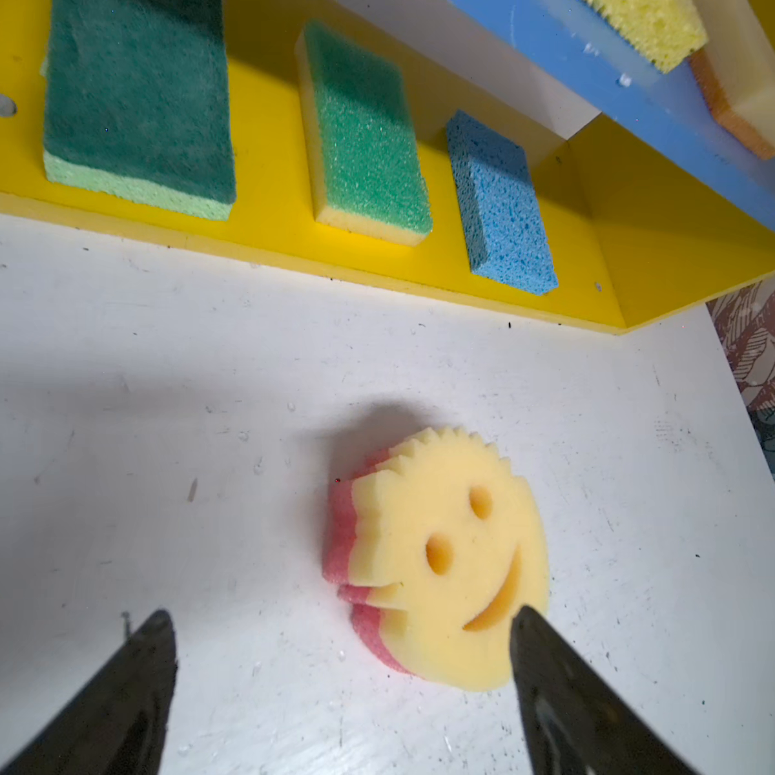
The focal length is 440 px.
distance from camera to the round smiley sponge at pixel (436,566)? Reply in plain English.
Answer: Its depth is about 19.0 cm.
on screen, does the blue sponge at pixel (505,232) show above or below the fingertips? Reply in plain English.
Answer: In the shot, the blue sponge at pixel (505,232) is above the fingertips.
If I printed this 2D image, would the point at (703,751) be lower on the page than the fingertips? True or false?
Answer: True.
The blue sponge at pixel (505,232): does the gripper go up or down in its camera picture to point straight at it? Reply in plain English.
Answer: Go up to aim at the blue sponge at pixel (505,232).
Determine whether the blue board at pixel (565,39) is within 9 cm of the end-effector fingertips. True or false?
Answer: False.
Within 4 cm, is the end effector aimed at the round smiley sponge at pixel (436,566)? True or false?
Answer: False.
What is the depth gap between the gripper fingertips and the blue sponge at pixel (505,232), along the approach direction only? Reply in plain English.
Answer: About 25.0 cm.
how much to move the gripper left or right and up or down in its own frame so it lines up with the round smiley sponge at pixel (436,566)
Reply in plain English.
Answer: To center the round smiley sponge at pixel (436,566) on the tool axis, the gripper moves 4.1 cm to the right and 6.6 cm down.
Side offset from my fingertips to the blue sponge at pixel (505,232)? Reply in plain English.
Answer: Close to 11.4 cm to the right.
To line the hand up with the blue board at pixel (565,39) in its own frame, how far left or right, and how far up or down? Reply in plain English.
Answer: To center the blue board at pixel (565,39) on the tool axis, the gripper moves 6.6 cm to the right and 11.4 cm up.
